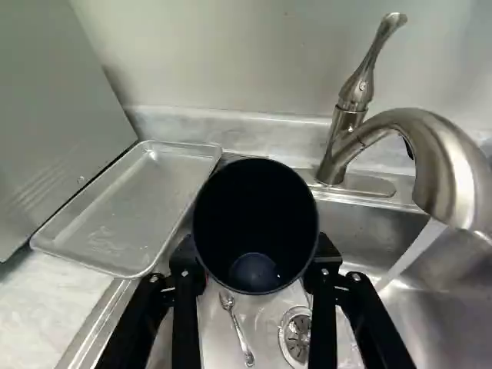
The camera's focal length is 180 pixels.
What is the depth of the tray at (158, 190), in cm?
34.2
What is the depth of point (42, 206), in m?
0.30
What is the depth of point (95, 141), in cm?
37.2
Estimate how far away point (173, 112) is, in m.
0.45
